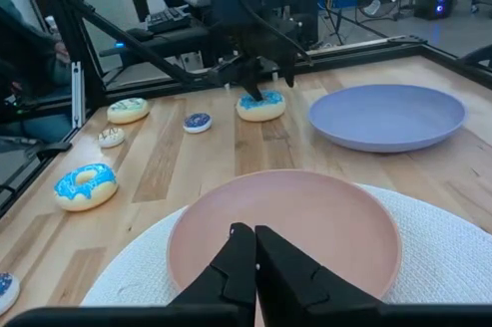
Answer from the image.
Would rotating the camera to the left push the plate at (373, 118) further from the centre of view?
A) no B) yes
B
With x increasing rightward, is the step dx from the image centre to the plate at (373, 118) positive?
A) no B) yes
B
